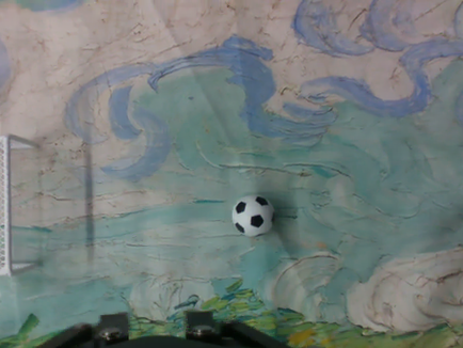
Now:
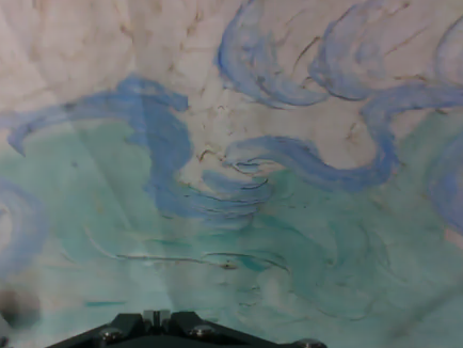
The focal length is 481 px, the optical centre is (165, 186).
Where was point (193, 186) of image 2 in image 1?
[276, 113]
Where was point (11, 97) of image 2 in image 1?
[152, 53]
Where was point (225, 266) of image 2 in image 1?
[301, 174]
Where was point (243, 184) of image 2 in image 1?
[314, 111]
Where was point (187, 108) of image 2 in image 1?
[272, 58]
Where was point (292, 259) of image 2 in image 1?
[354, 169]
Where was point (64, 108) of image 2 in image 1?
[186, 59]
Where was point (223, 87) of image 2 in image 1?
[298, 42]
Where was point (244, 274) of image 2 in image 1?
[316, 180]
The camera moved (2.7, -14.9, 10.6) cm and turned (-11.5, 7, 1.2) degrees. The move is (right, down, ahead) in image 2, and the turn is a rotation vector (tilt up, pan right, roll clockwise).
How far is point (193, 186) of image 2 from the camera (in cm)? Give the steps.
Match in image 1: (276, 113)
Lens distortion: small
Corrected for the turn = (276, 113) rotated by (11.5, -7, -1.2) degrees = (217, 10)
Disparity in y = 10 - 186 = -176 px
Pixels from centre = 10 - 186 = -176 px
Depth = (focal length * move down - pixels from centre * move ahead) / disparity = (481 * (-14.9) - (-176) * 10.6) / (-176) = (-7166.9 - (-1865.6)) / (-176) = -5301.3 / (-176) = 30.1 cm
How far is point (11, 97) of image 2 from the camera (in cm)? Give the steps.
Match in image 1: (152, 53)
Lens distortion: small
Corrected for the turn = (152, 53) rotated by (11.5, -7, -1.2) degrees = (85, -60)
Disparity in y = -60 - 97 = -157 px
Pixels from centre = -60 - 186 = -246 px
Depth = (focal length * move down - pixels from centre * move ahead) / disparity = (481 * (-14.9) - (-246) * 10.6) / (-157) = (-7166.9 - (-2607.6)) / (-157) = -4559.3 / (-157) = 29.0 cm
